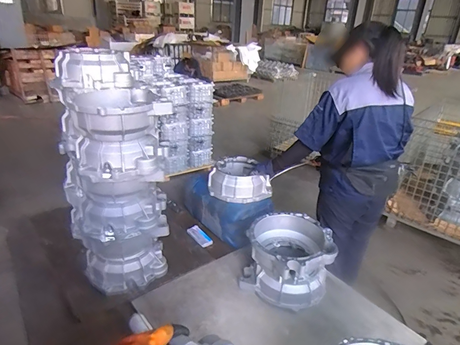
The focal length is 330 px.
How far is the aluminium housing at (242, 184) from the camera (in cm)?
170.0
